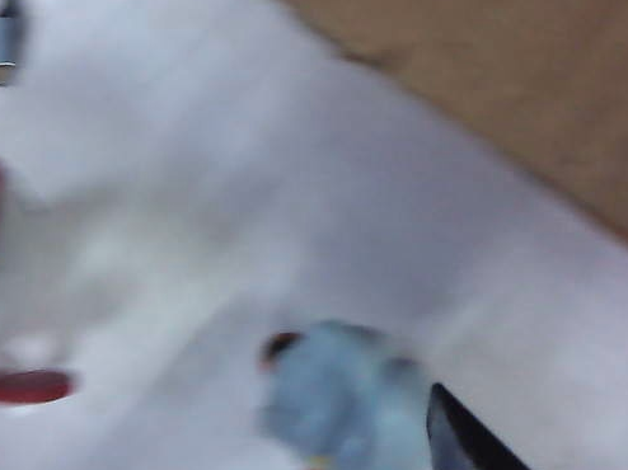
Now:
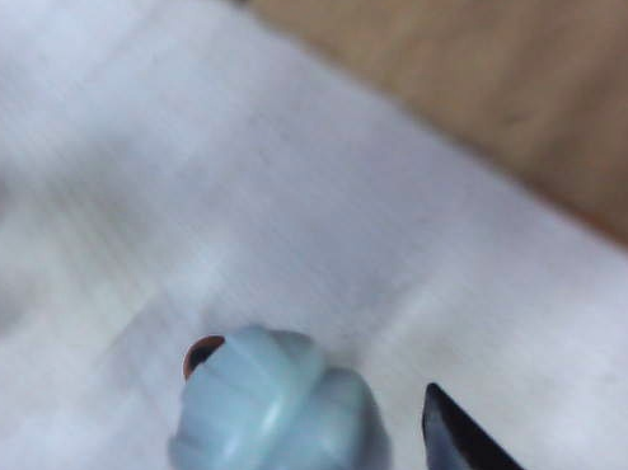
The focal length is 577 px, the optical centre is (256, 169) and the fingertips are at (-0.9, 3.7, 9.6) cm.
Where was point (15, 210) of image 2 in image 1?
[119, 215]
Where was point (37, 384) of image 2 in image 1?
[131, 366]
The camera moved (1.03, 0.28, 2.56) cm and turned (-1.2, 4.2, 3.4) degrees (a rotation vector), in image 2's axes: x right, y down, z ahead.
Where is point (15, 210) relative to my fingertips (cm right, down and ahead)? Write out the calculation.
Same point in image 1: (119, 215)
Lens distortion: small
Without the rotation = (119, 215) rotated by (1.2, -4.2, -3.4) degrees = (76, 213)
Parallax in x = 76 - 15 = 61 px
Pixels from centre = 76 - 256 = -180 px
Depth = (focal length × move right - pixels from centre × move ahead) / parallax = (577 × 1.03 - (-180) × 2.56) / 61 = (594.31 - (-460.8)) / 61 = 1055.11 / 61 = 17.3 cm
Right of the camera = (x - centre x) × depth / focal length = (15 - 256) × 17.3 / 577 = -7.2 cm
Down from the camera = (y - centre y) × depth / focal length = (210 - 169) × 17.3 / 577 = 1.2 cm
Offset = (right, down, depth) - fingertips = (-7.2, 1.2, 17.3) - (-0.9, 3.7, 9.6) = (-6.3, -2.5, 7.7) cm
Between the fingers? no
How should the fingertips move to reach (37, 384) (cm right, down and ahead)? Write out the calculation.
Same point in image 1: (131, 366)
Lens distortion: small
Without the rotation = (131, 366) rotated by (1.2, -4.2, -3.4) degrees = (99, 364)
Parallax in x = 99 - 37 = 62 px
Pixels from centre = 99 - 256 = -157 px
Depth = (focal length × move right - pixels from centre × move ahead) / parallax = (577 × 1.03 - (-157) × 2.56) / 62 = (594.31 - (-401.92)) / 62 = 996.23 / 62 = 16.1 cm
Right of the camera = (x - centre x) × depth / focal length = (37 - 256) × 16.1 / 577 = -6.1 cm
Down from the camera = (y - centre y) × depth / focal length = (384 - 169) × 16.1 / 577 = 6.0 cm
Offset = (right, down, depth) - fingertips = (-6.1, 6.0, 16.1) - (-0.9, 3.7, 9.6) = (-5.2, 2.3, 6.5) cm
Between the fingers? no
